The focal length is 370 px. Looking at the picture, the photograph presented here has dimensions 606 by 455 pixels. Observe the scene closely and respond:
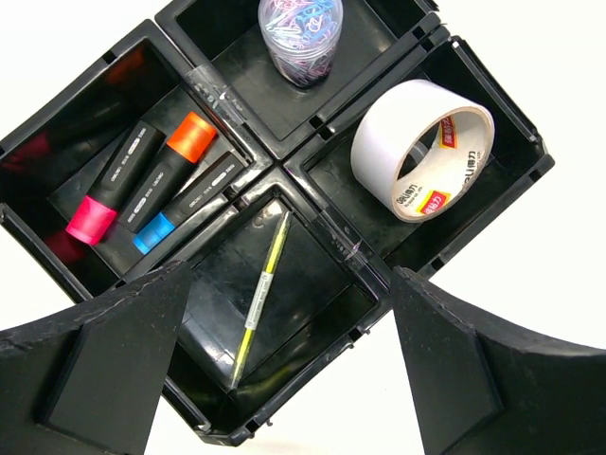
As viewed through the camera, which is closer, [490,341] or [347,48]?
[490,341]

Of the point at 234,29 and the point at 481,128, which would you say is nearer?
the point at 481,128

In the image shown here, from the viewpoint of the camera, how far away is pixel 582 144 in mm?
326

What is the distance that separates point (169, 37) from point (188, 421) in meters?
0.265

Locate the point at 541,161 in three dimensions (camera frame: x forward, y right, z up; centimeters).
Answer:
(24.7, 16.0, 4.6)

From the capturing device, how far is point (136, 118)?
297 mm

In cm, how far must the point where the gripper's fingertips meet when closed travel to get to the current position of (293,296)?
16.8

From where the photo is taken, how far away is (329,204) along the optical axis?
0.780ft

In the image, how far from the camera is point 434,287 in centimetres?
11.4

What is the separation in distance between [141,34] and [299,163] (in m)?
0.125

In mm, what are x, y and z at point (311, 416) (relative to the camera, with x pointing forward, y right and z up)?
(319, 8, -160)

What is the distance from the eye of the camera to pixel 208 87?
22.9cm

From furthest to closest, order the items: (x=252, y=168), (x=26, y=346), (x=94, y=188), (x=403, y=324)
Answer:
(x=94, y=188)
(x=252, y=168)
(x=403, y=324)
(x=26, y=346)

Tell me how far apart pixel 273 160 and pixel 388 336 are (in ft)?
0.609

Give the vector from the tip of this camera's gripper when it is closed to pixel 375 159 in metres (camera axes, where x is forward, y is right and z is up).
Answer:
(0.083, 0.051, 0.061)

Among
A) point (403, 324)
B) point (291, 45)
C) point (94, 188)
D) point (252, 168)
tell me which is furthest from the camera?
point (94, 188)

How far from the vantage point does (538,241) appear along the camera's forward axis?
0.326 meters

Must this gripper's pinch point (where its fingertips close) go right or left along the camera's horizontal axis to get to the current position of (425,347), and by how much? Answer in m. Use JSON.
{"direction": "right", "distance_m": 0.041}

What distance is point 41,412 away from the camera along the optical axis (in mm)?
68

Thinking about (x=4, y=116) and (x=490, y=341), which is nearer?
(x=490, y=341)

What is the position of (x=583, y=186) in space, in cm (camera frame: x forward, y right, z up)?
(32.7, 25.0, 4.0)

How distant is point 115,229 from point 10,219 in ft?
0.225

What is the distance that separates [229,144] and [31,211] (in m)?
0.155

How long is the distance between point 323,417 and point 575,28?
15.94 inches

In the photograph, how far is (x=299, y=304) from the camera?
314mm

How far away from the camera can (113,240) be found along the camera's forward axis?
11.90 inches

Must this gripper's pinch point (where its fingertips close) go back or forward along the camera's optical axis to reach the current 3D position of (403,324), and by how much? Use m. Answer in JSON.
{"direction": "back", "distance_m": 0.020}
